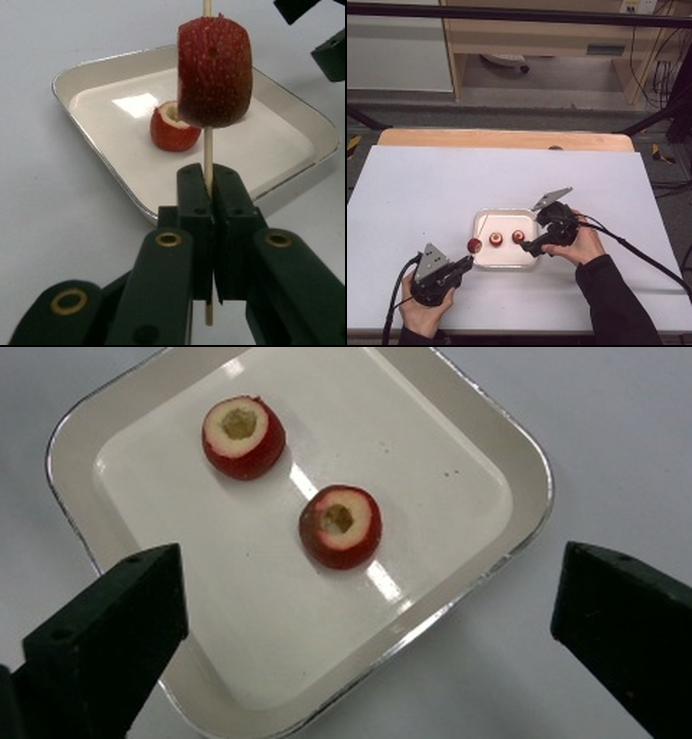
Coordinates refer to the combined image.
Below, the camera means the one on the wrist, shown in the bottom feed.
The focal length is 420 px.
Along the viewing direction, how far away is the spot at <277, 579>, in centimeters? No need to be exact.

Its depth is about 16 centimeters.

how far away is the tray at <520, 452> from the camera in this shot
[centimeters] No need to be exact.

Looks like 16 centimeters.

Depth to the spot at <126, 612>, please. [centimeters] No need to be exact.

Its depth is about 7 centimeters.

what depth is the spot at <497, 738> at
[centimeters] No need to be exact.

It's 14 centimeters away.

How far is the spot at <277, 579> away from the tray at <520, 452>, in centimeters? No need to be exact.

It comes to 10 centimeters.

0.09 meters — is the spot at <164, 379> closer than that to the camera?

No.

